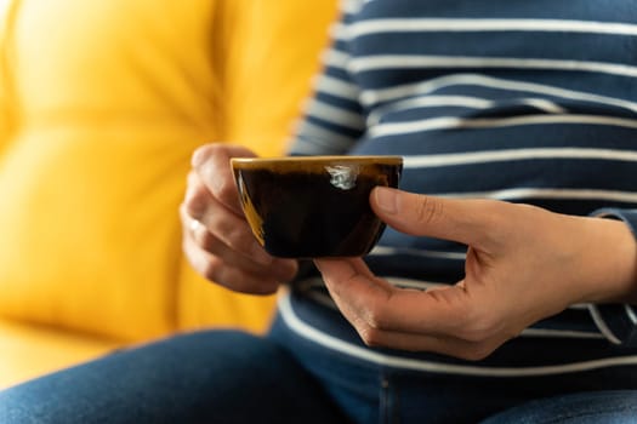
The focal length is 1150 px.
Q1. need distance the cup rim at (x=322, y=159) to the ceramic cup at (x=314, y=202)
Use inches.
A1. I'd say 1.2 in.

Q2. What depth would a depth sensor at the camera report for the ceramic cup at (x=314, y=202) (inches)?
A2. It's about 24.5 in away.

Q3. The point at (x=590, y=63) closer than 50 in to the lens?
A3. Yes.

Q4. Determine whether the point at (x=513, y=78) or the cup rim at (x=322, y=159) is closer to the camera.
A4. The closer one is the cup rim at (x=322, y=159).

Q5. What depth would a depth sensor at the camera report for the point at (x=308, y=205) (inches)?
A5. Looks like 24.6 in.

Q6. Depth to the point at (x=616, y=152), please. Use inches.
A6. Looks like 30.0 in.

